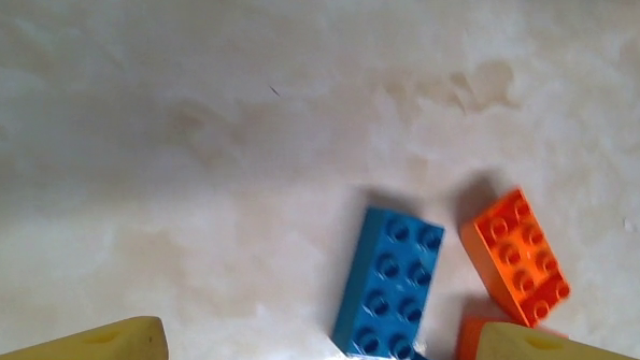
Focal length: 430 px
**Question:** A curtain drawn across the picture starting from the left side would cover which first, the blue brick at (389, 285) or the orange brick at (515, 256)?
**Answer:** the blue brick

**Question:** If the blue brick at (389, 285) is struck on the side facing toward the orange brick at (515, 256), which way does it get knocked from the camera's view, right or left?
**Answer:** left

